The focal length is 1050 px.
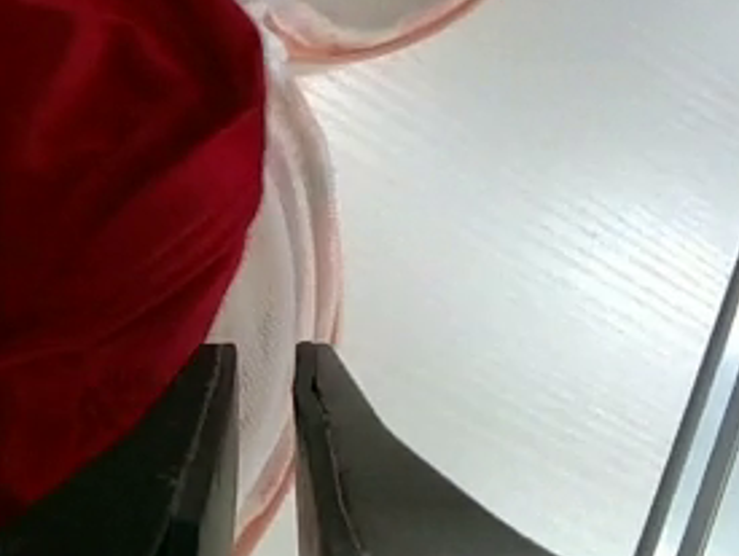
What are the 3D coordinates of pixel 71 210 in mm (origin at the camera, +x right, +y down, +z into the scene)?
(-53, -12, 182)

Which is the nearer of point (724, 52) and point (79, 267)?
point (79, 267)

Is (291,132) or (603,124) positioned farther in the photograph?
(603,124)

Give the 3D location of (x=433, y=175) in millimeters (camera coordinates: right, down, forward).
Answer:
(16, -27, 278)

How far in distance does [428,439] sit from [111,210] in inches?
5.09

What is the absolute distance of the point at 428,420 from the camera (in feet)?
0.925

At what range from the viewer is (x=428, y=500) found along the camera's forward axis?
91mm

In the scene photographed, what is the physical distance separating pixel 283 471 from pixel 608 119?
13.9cm

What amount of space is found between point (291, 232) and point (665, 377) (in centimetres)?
13.7

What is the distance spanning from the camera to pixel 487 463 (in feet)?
0.960

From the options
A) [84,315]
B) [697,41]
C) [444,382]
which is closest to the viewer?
[84,315]

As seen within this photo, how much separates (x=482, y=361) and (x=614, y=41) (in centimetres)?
9.9

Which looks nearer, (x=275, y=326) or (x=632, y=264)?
(x=275, y=326)

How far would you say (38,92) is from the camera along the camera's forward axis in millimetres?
181

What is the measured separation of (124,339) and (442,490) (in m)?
0.101

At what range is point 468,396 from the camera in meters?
0.288

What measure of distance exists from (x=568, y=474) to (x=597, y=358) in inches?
1.34

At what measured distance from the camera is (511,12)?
0.287 meters

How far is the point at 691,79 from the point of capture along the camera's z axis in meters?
0.322

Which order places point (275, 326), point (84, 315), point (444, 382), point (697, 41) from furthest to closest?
point (697, 41)
point (444, 382)
point (275, 326)
point (84, 315)

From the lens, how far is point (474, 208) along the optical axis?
285mm

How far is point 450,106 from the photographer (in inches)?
10.96

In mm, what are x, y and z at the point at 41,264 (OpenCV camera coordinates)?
(-58, -2, 181)
